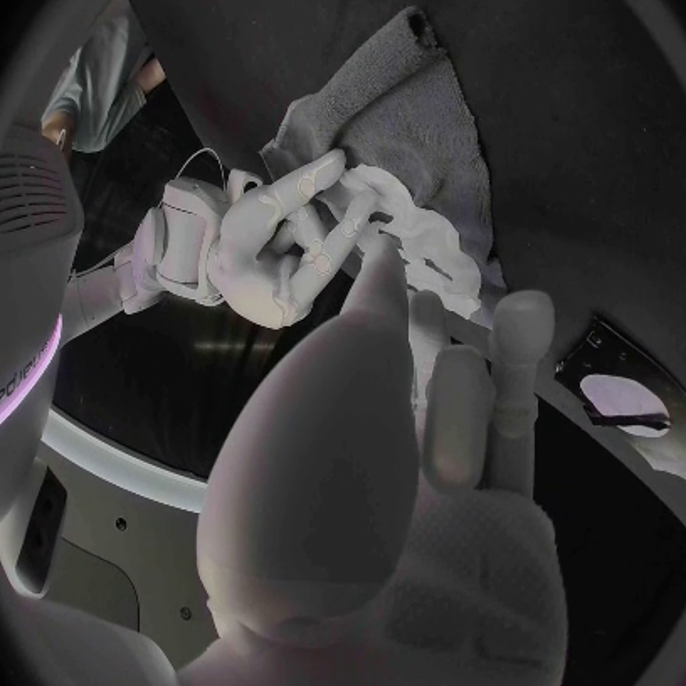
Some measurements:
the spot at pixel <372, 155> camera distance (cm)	14.3
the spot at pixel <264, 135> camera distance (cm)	22.6
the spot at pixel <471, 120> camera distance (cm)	7.2
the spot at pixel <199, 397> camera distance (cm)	115.0
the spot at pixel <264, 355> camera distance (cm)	126.7
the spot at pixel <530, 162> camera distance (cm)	6.6
